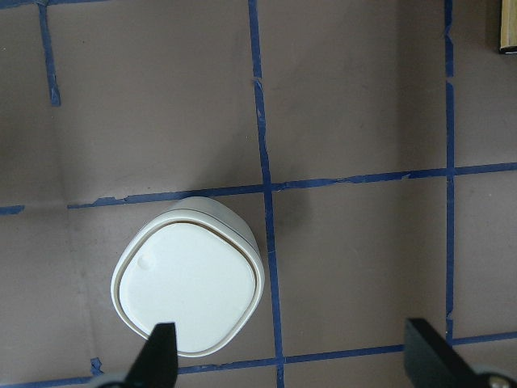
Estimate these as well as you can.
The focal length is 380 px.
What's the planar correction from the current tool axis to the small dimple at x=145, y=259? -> Left 116 millimeters; down 21 millimeters.
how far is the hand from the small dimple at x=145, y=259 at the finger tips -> About 213 millimeters.
